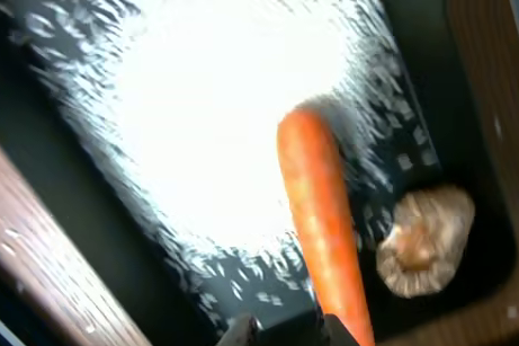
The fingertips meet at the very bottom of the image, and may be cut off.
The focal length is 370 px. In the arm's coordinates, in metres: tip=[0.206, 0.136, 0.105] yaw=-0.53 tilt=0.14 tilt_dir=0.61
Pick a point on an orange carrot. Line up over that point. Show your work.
Orange carrot: at (319, 227)
Spot straight below the gripper: (273, 199)
Offset right in the picture ≈ 0.020 m
Offset up in the picture ≈ 0.000 m
Picture right, in the arm's axes = (cos(yaw), sin(yaw)) = (cos(-0.53), sin(-0.53)) = (0.863, -0.506)
Picture up, in the arm's axes = (-sin(yaw), cos(yaw)) = (0.506, 0.863)
Move = offset right × picture right + offset up × picture up = 0.020 × (0.863, -0.506) + 0.000 × (0.506, 0.863) = (0.017, -0.010) m
Target = tip + move = (0.206, 0.136) + (0.017, -0.010) = (0.223, 0.126) m
Length of the move = √(0.017² + (-0.010)²) = 0.01972 m
Already lined up (within 0.02 m)? 0.01972 < 0.02, so yes
